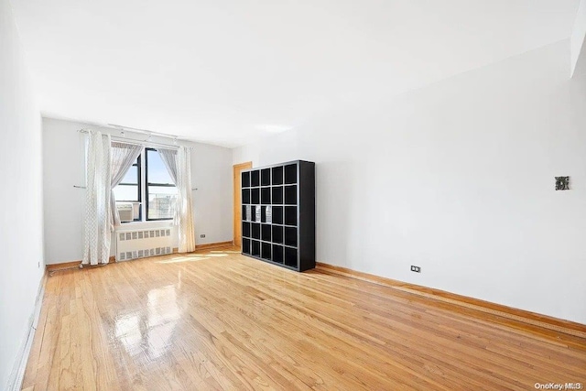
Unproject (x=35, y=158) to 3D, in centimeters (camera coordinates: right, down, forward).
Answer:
(-342, -49, 335)

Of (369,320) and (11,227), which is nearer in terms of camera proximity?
(11,227)

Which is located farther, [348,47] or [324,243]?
[324,243]

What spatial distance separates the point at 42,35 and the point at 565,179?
501cm

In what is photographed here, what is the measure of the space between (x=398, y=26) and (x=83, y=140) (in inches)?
217

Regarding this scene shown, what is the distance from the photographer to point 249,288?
3.49 m

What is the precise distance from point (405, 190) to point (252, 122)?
2966mm

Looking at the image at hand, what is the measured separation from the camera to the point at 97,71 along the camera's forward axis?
291cm

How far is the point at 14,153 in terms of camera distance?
204cm

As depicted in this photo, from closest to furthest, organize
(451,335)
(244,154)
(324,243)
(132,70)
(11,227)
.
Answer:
(11,227) < (451,335) < (132,70) < (324,243) < (244,154)

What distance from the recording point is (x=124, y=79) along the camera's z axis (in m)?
3.07

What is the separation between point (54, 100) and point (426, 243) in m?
5.62

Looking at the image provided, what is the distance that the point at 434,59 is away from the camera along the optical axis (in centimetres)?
271

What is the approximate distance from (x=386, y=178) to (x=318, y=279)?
1855 millimetres

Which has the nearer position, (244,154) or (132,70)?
(132,70)

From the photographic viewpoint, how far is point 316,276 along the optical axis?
13.3 ft

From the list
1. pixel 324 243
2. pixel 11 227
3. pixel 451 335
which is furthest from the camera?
pixel 324 243

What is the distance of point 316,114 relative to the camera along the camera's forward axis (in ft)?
14.7

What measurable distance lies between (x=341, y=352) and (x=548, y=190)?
2.51 metres

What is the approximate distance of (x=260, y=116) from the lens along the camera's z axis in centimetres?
448

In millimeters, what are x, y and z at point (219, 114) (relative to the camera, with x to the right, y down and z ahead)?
(-1276, -1395, 4367)

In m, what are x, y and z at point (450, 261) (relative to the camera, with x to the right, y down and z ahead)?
(1.90, 0.80, 3.06)

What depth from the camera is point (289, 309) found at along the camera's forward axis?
2.85m
